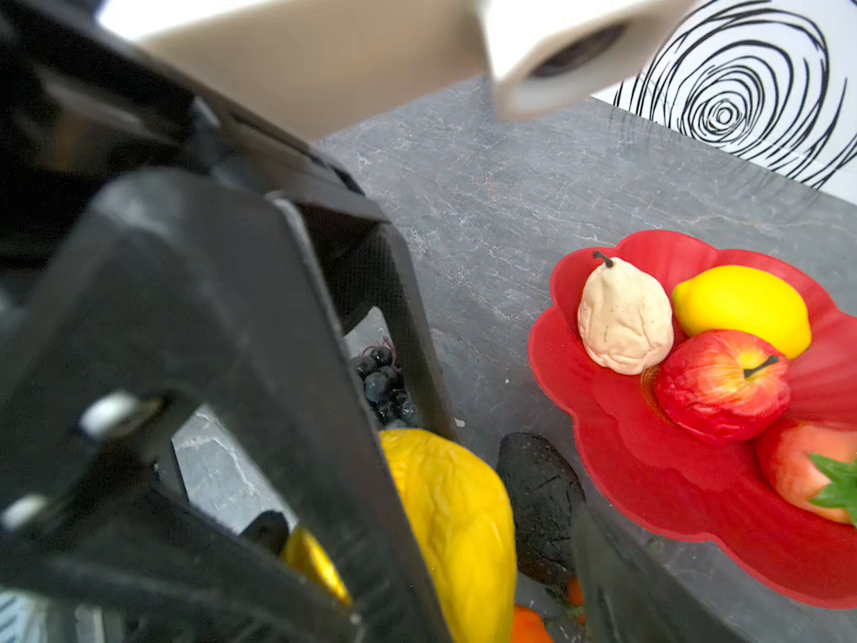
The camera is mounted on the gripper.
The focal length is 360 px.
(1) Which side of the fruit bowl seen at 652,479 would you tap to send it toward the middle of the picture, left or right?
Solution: Right.
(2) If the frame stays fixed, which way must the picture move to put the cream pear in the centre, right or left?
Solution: Left.
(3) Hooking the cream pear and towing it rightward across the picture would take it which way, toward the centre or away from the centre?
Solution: Away from the centre.
